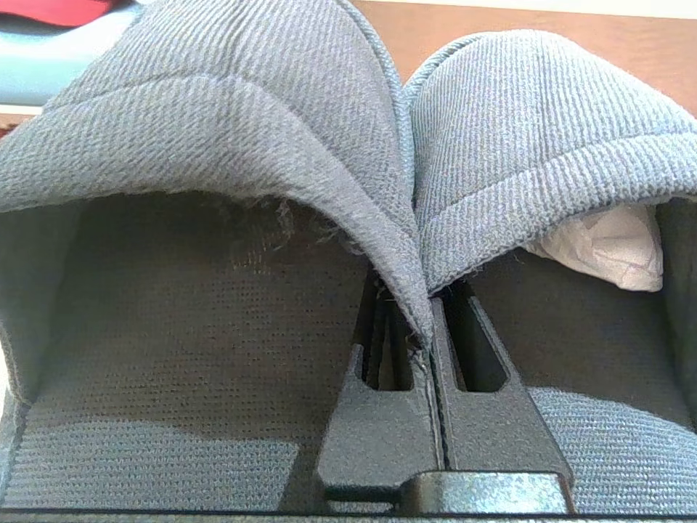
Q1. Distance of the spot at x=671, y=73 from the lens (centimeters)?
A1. Roughly 110.3 cm.

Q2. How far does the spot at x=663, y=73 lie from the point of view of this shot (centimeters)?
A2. Around 110.4 cm.

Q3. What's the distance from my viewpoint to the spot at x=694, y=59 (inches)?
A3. Around 42.5 in.

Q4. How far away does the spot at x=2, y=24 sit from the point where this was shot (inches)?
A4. About 27.3 in from the camera.

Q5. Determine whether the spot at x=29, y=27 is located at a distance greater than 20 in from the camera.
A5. yes

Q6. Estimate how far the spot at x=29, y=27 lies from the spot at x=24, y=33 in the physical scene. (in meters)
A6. They're about 0.011 m apart.

